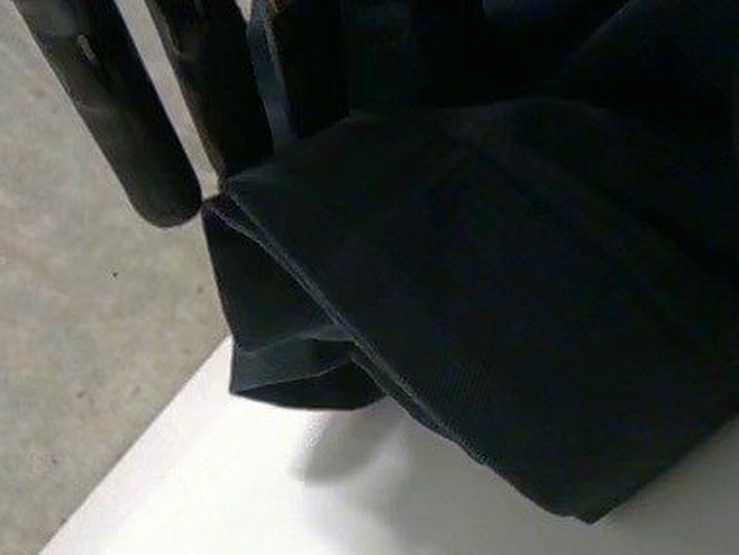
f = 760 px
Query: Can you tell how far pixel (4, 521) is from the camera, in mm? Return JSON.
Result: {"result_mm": 511}
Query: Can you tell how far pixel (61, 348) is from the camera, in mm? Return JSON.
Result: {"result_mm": 533}
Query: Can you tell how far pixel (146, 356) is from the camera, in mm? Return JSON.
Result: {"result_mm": 554}
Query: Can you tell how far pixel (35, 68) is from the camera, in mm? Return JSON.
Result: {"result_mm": 541}
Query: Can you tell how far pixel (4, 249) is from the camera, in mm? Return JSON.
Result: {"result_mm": 524}
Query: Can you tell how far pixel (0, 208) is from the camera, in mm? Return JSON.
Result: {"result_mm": 526}
